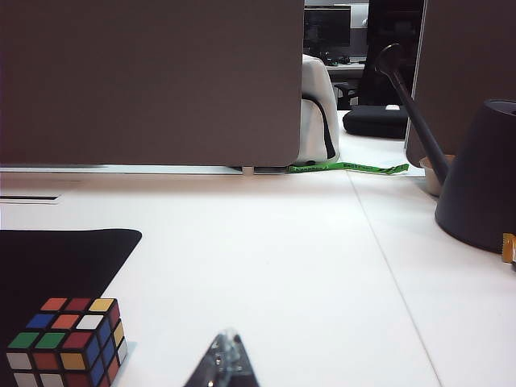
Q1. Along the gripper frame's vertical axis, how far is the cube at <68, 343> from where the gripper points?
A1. down by 141 mm

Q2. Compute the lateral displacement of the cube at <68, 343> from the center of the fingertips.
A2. left by 128 mm

